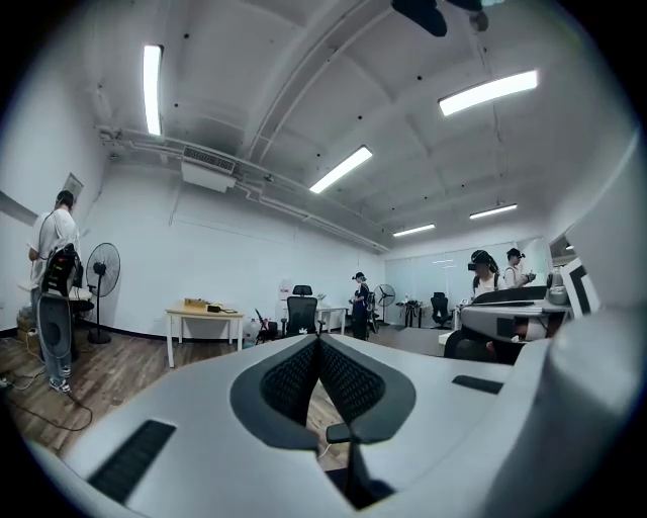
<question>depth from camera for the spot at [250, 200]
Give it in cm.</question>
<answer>312.9 cm</answer>
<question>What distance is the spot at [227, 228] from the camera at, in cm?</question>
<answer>277.5 cm</answer>
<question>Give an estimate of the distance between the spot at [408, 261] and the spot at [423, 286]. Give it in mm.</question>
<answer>1058 mm</answer>
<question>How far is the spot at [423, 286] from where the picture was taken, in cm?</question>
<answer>455.1 cm</answer>
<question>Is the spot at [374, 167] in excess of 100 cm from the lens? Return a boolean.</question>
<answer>true</answer>
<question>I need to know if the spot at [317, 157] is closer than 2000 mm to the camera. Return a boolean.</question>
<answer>false</answer>
